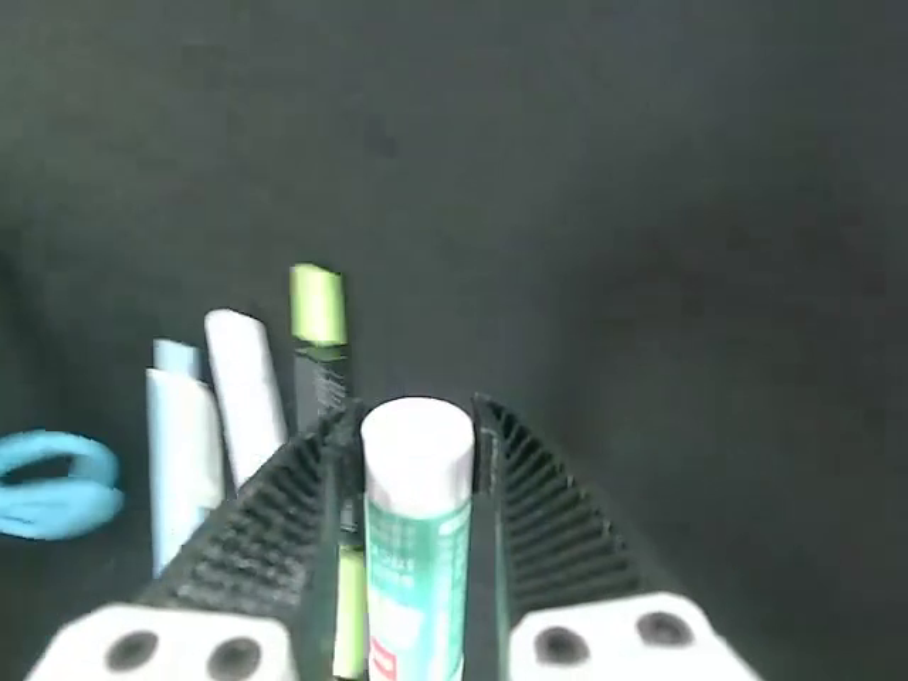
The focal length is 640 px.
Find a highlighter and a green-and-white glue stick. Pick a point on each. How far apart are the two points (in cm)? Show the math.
Highlighter: at (317, 304), depth: about 22.9 cm
Green-and-white glue stick: at (414, 524), depth: about 12.3 cm
Gap in the image plane: about 6.5 cm
Depth gap = 22.9 - 12.3 = 10.6 cm
Distance = sqrt(gap in the image plane^2 + depth gap^2) = sqrt(6.5^2 + 10.6^2) = 12.4 cm
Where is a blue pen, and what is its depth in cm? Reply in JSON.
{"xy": [173, 426], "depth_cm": 22.2}
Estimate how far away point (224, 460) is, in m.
0.23
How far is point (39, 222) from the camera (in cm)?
23.1
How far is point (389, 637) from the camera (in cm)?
13.9
